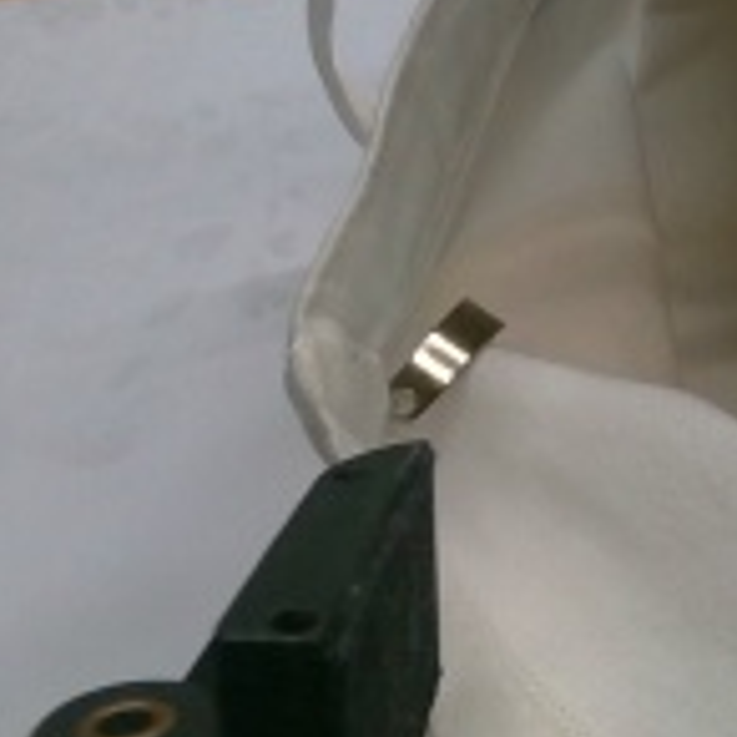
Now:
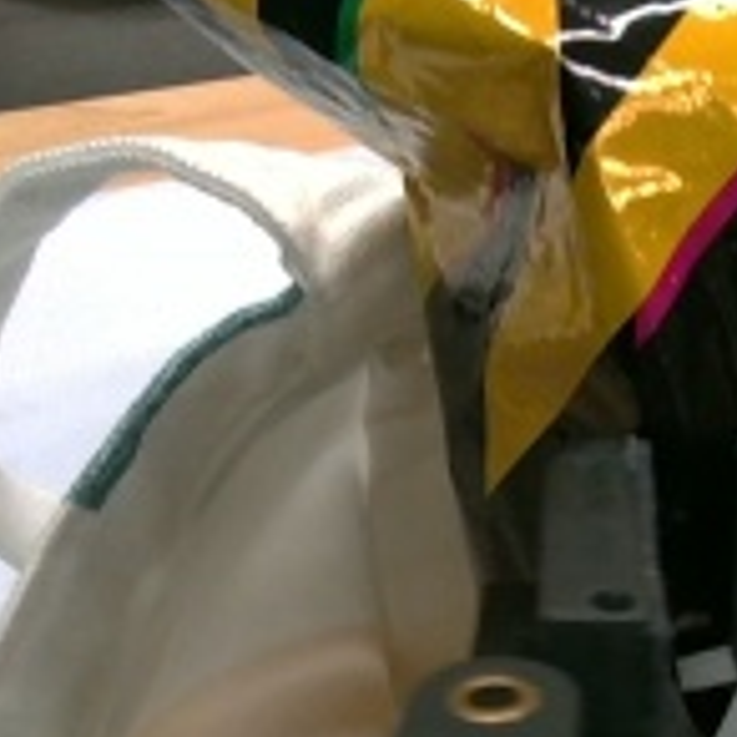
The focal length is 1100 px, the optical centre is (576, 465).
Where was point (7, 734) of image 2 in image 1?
[428, 80]
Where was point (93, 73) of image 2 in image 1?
out of view
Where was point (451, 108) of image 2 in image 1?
out of view
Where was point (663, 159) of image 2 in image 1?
out of view
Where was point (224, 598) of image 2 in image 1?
[527, 146]
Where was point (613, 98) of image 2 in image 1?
out of view
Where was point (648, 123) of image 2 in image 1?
out of view
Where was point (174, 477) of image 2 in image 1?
out of view
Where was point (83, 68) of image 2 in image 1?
out of view
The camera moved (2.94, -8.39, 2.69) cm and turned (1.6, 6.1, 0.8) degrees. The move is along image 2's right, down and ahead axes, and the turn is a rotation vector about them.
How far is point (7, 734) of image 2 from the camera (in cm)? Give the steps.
In image 1: (428, 80)
Lens distortion: small
With the camera's turn undone = (428, 80) rotated by (-1.6, -6.1, -0.8) degrees = (303, 110)
Parallax in y = 110 - 734 = -624 px
Pixels from centre = 110 - 465 = -355 px
Depth = (focal length × move down - pixels from centre × move ahead) / parallax = (1100 × (-8.39) - (-355) × 2.69) / (-624) = (-9229 - (-954.95)) / (-624) = -8274.05 / (-624) = 13.3 cm
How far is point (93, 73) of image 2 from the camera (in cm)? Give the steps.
In image 1: out of view, so can't triangulate
Estimated depth ≈ 151.3 cm
